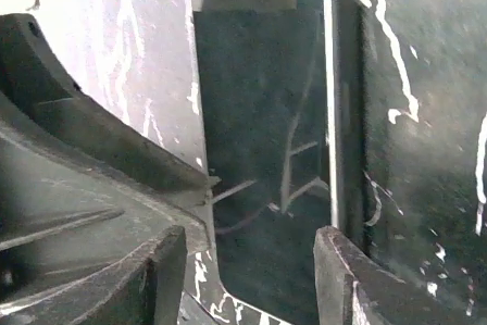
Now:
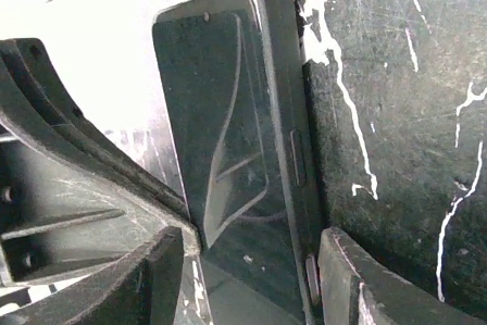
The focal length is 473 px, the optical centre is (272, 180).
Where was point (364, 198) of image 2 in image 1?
[403, 125]
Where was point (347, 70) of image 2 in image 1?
[389, 5]
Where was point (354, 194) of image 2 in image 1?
[393, 121]
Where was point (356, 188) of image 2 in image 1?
[395, 115]
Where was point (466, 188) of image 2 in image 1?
out of view
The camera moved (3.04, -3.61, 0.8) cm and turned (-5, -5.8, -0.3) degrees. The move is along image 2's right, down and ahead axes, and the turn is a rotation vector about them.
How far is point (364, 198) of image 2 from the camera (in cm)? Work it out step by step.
Same point in image 1: (403, 125)
Lens distortion: small
With the camera's turn undone = (403, 125) rotated by (5, 5.8, 0.3) degrees = (459, 81)
Shift in y = 81 − 198 = -117 px
Pixels from centre = 81 − 180 = -99 px
Depth = (focal length × move down − pixels from centre × move ahead) ÷ shift = (473 × (-3.61) − (-99) × 0.8) ÷ (-117) = (-1707.53 − (-79.2)) ÷ (-117) = -1628.33 ÷ (-117) = 13.9 cm
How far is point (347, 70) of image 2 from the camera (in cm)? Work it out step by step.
Same point in image 1: (389, 5)
Lens distortion: small
With the camera's turn undone = (389, 5) rotated by (5, 5.8, 0.3) degrees = (448, -49)
Shift in y = -49 − 70 = -119 px
Pixels from centre = -49 − 180 = -229 px
Depth = (focal length × move down − pixels from centre × move ahead) ÷ shift = (473 × (-3.61) − (-229) × 0.8) ÷ (-119) = (-1707.53 − (-183.2)) ÷ (-119) = -1524.33 ÷ (-119) = 12.8 cm
